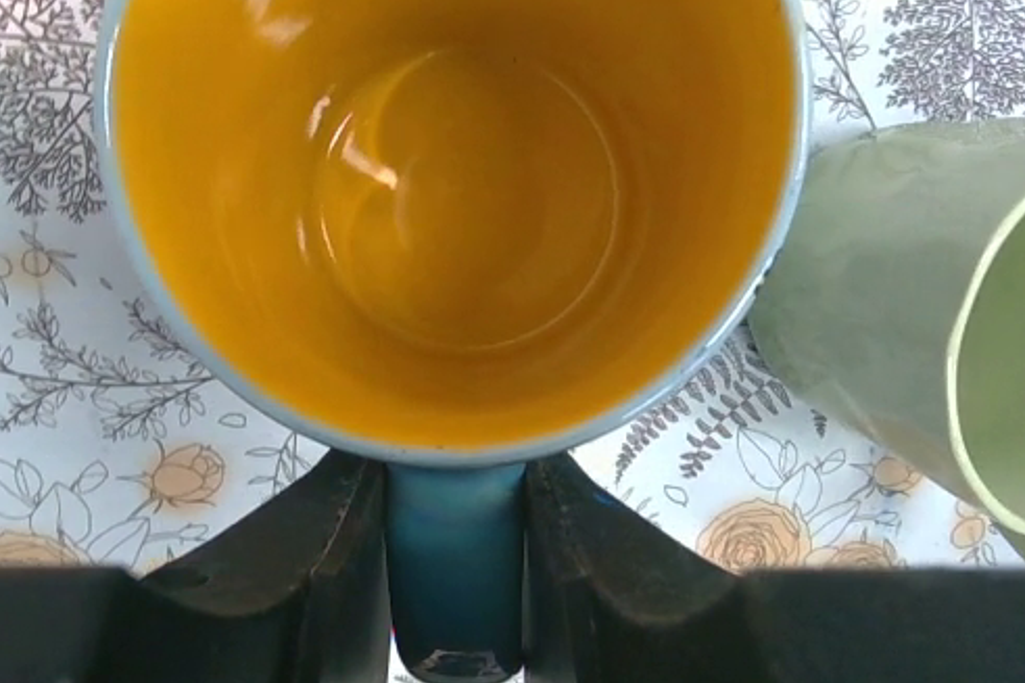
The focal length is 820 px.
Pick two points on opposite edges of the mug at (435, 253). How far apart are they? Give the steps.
Physical size ≈ 7.5 cm
Edges: (130, 253), (771, 253)
Apparent size = 771 − 130 = 641 px
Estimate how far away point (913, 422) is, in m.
0.168
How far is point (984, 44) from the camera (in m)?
0.233
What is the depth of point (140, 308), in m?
0.210
